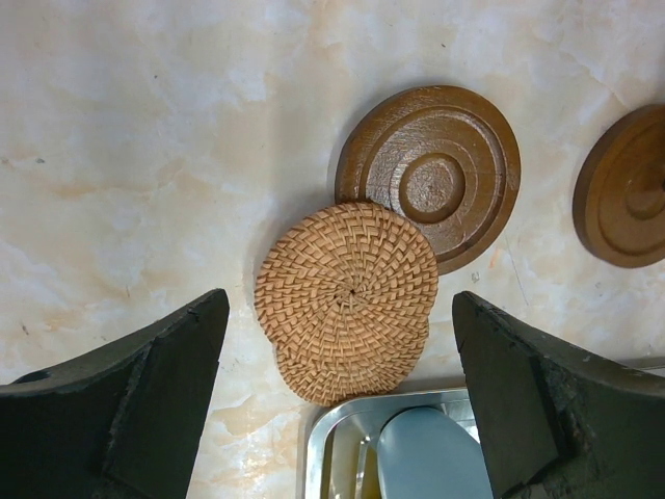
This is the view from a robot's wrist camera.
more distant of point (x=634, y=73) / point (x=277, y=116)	Point (x=634, y=73).
